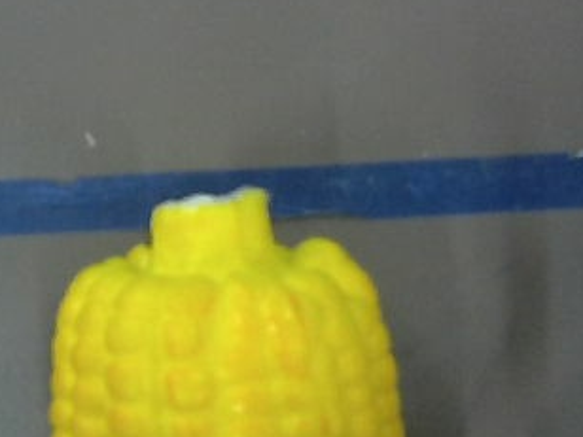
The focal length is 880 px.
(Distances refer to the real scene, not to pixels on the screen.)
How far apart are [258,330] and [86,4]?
0.069 metres

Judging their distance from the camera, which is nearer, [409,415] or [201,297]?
[201,297]

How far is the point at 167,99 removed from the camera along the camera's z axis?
0.151m

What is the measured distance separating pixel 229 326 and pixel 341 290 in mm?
18

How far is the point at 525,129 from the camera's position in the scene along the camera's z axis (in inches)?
6.22

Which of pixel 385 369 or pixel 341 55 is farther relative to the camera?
pixel 341 55

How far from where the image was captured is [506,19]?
0.514 feet

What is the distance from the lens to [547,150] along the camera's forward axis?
0.159 metres

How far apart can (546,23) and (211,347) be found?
0.086 metres

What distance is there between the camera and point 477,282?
15.9 cm

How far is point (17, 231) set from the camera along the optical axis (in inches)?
5.90

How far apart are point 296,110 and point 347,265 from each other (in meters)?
0.037

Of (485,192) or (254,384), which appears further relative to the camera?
(485,192)

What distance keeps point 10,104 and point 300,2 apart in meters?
0.053

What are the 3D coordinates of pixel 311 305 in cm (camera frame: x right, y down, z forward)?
(0.3, 1.2, 11.9)

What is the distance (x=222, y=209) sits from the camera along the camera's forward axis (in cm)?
12.4

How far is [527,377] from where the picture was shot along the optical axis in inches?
6.34

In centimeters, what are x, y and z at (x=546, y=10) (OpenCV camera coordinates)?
(4.3, -3.6, 15.7)

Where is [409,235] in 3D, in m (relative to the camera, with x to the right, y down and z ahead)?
(0.021, 0.003, 0.157)

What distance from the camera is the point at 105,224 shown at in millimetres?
151

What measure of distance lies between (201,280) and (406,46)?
6.2cm
